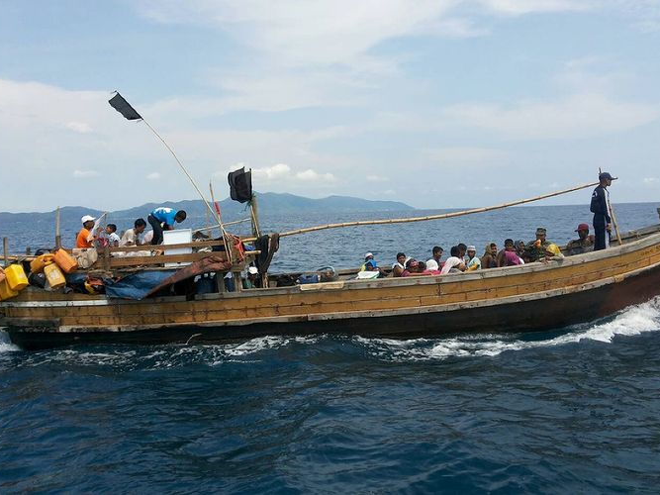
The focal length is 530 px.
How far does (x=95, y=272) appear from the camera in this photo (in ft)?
40.4

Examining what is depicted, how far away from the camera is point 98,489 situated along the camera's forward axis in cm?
701

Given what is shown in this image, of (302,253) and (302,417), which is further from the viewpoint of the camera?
(302,253)

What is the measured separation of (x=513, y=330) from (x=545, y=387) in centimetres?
277

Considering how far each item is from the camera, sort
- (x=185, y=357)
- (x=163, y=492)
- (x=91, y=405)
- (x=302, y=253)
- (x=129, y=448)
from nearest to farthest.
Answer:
(x=163, y=492), (x=129, y=448), (x=91, y=405), (x=185, y=357), (x=302, y=253)

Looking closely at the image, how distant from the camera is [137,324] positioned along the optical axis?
41.1 feet

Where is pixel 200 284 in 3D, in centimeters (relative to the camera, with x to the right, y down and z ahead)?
(-310, 89, 1269)

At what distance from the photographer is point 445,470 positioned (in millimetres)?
7240

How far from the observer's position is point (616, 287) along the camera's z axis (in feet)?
42.3

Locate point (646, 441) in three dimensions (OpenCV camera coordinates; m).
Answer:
(4.70, 2.88, 7.96)

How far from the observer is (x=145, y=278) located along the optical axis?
39.4 feet

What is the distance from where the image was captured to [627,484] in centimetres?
686

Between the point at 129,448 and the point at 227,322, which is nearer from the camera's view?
the point at 129,448

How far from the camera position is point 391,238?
60.6 meters

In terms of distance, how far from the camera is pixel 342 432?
831 centimetres

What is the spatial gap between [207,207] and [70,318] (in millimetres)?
4282

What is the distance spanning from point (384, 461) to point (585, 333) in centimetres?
751

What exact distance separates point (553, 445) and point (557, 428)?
0.60 metres

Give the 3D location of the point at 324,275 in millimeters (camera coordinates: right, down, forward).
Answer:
(-156, 734, 13843)

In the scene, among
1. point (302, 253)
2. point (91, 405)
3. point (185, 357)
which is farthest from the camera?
point (302, 253)

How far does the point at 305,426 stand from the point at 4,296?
8.45 metres

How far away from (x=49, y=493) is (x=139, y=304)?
5.85 meters

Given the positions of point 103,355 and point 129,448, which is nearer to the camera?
point 129,448
